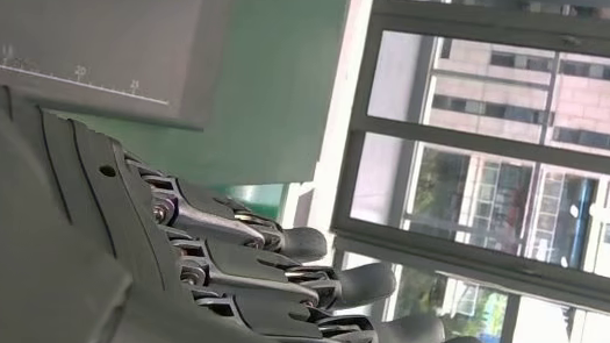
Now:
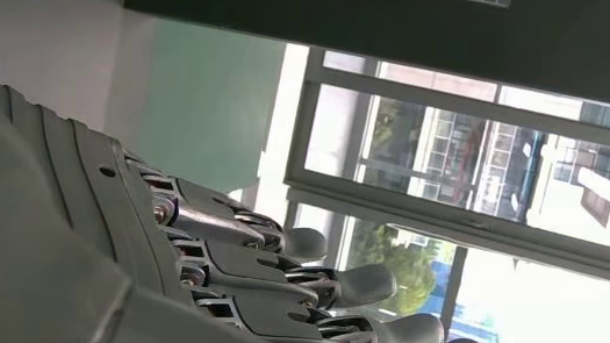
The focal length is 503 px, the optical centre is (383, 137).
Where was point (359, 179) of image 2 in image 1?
[405, 228]
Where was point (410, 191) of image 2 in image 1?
[457, 240]
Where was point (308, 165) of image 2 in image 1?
[354, 214]
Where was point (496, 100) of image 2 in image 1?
[542, 142]
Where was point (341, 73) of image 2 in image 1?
[384, 121]
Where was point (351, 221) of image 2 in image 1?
[397, 270]
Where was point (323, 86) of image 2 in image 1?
[368, 134]
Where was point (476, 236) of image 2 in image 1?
[529, 283]
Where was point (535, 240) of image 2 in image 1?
[594, 287]
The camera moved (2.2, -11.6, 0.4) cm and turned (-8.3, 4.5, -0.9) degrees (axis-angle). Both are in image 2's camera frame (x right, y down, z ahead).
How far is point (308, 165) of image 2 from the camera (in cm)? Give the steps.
In image 1: (354, 214)
Lens distortion: small
Corrected for the turn = (354, 214) rotated by (8.3, -4.5, 0.9) degrees = (314, 140)
Parallax in y = 140 − 165 = -25 px
Pixels from centre = 140 − 137 = 3 px
Depth = (focal length × move down − pixels from centre × move ahead) ÷ parallax = (503 × (-11.6) − 3 × 0.4) ÷ (-25) = (-5834.8 − 1.2) ÷ (-25) = -5836 ÷ (-25) = 233.4 cm
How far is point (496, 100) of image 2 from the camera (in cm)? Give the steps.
In image 1: (542, 142)
Lens distortion: small
Corrected for the turn = (542, 142) rotated by (8.3, -4.5, 0.9) degrees = (501, 72)
Parallax in y = 72 − 100 = -28 px
Pixels from centre = 72 − 137 = -65 px
Depth = (focal length × move down − pixels from centre × move ahead) ÷ parallax = (503 × (-11.6) − (-65) × 0.4) ÷ (-28) = (-5834.8 − (-26)) ÷ (-28) = -5808.8 ÷ (-28) = 207.5 cm
